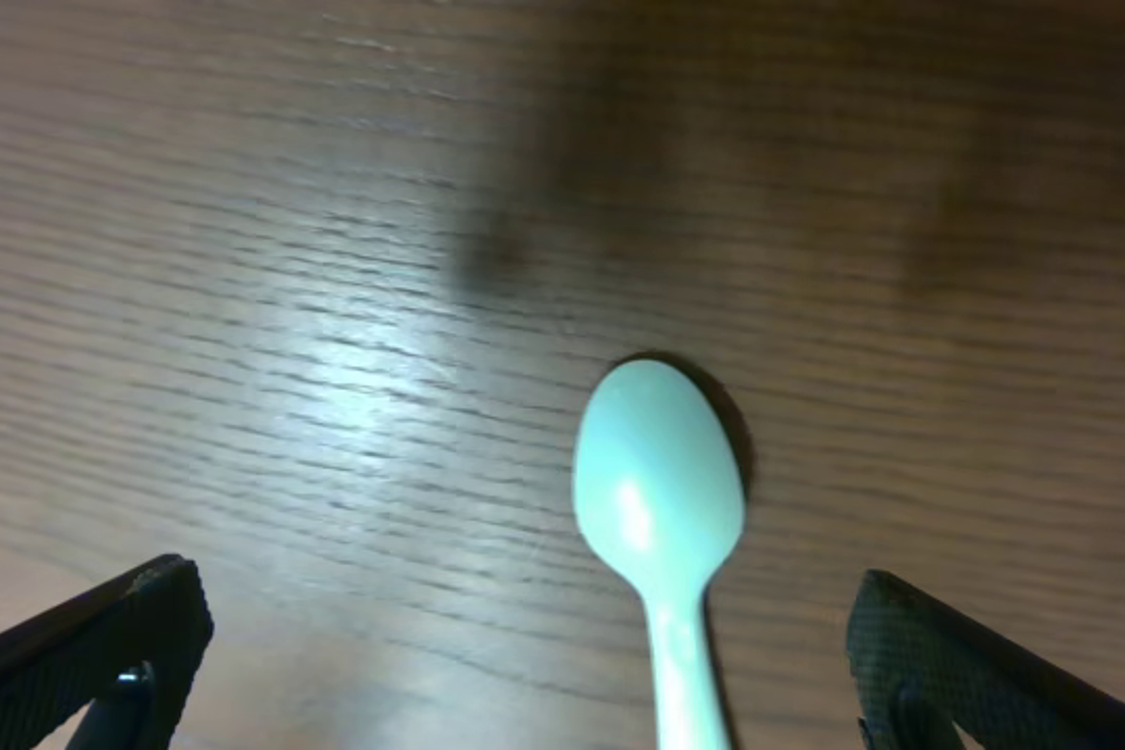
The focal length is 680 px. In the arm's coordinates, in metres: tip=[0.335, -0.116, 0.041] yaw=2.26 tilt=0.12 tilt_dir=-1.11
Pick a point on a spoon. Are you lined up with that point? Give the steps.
Spoon: pixel (659, 496)
Where the gripper would land: (548, 436)
Offset right in the image: about 0.023 m
Offset up in the image: about -0.006 m
Image right, in the arm's axes = (cos(yaw), sin(yaw)) = (cos(2.26), sin(2.26)) = (-0.636, 0.772)
Image up, in the arm's axes = (-sin(yaw), cos(yaw)) = (-0.772, -0.636)
Move = offset right * image right + offset up * image up = 0.023 * (-0.636, 0.772) + (-0.006) * (-0.772, -0.636) = (-0.010, 0.022) m
New position = tip + move = (0.335, -0.116) + (-0.010, 0.022) = (0.325, -0.094) m
Distance to move = sqrt((-0.010)^2 + 0.022^2) = 0.024 m
Lined up (within 0.02 m)? 0.024 >= 0.02, so no
